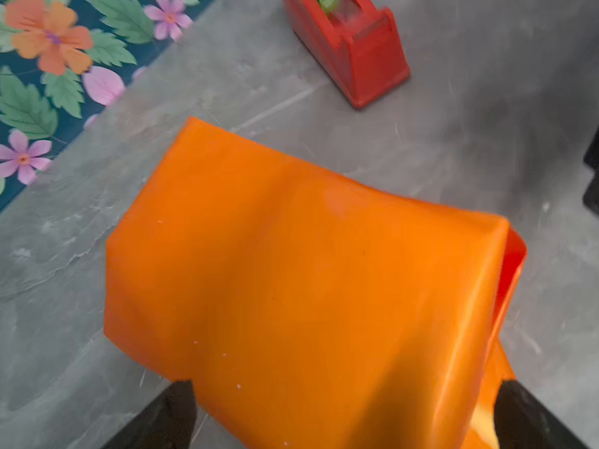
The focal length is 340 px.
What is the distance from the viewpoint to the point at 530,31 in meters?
0.293

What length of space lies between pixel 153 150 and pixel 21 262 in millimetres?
164

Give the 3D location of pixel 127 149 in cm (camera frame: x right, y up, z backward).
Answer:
(-19.1, 8.0, -41.6)

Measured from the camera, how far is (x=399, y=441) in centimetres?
13.8

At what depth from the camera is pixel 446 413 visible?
0.136m

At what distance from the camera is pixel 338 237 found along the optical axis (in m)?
0.183

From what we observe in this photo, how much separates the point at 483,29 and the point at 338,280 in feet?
0.993

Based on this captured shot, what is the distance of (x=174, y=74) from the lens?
1.478ft

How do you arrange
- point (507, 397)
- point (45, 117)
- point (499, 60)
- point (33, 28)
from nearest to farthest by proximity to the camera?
point (507, 397)
point (499, 60)
point (33, 28)
point (45, 117)

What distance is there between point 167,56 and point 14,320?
32.6cm

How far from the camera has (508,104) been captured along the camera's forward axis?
0.270 m

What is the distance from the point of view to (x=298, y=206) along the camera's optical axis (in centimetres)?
20.2

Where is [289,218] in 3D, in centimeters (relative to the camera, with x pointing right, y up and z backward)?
(-0.5, 0.3, -20.1)

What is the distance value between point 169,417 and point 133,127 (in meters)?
0.407

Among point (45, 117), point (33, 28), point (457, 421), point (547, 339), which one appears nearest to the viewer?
point (457, 421)

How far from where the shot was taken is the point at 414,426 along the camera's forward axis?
0.451ft

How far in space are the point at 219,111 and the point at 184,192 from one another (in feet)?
0.598

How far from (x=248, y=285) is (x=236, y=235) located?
0.032 meters

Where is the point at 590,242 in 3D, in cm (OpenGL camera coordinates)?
(19.8, -1.2, -20.7)

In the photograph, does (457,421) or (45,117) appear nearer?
(457,421)

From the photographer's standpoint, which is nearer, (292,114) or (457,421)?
(457,421)

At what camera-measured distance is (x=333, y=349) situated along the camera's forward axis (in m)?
0.162

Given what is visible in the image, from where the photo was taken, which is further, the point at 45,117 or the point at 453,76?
the point at 45,117
